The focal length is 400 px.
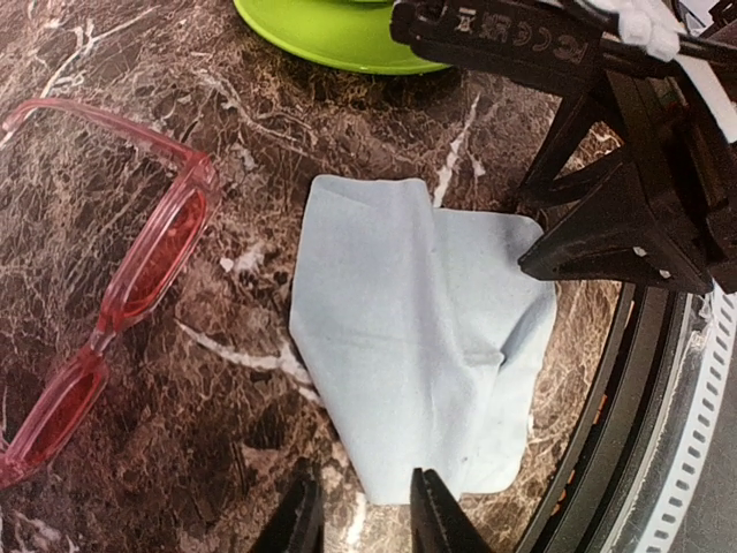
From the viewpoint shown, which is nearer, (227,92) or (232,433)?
(232,433)

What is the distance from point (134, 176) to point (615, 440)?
26.8 cm

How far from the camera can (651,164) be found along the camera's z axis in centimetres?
8.5

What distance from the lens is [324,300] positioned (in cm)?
15.4

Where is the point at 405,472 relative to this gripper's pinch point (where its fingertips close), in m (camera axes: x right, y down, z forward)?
(0.016, 0.023, 0.051)

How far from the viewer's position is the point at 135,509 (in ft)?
0.416

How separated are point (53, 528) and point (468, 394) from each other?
0.641 feet

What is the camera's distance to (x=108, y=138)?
15.6 cm

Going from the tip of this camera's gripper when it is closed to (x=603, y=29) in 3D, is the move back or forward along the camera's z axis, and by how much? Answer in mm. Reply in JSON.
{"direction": "back", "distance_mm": 30}

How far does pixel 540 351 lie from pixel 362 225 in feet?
0.313

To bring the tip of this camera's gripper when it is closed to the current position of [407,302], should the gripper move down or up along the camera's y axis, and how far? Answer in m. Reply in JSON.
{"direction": "up", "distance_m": 0.044}

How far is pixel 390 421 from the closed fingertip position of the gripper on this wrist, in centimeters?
5.6

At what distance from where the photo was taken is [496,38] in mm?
73

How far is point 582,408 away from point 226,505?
0.167 metres

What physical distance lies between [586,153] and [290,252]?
17.5 cm

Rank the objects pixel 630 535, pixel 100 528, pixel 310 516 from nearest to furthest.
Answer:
pixel 310 516 < pixel 100 528 < pixel 630 535

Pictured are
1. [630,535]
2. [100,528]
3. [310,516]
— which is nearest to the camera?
[310,516]

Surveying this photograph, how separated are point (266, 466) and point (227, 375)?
39 mm

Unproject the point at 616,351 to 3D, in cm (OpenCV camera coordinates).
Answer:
(13.4, 3.8, 17.3)

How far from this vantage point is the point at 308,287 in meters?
0.154

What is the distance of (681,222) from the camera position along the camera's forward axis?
0.079m

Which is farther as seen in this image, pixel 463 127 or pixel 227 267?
pixel 463 127

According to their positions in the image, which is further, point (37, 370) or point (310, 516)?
point (37, 370)

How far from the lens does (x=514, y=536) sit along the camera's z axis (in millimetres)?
147

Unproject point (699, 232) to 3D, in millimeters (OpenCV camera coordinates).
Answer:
(91, -12, 78)

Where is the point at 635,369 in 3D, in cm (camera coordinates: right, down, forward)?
(14.9, 4.9, 17.3)

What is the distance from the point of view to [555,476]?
0.156 meters
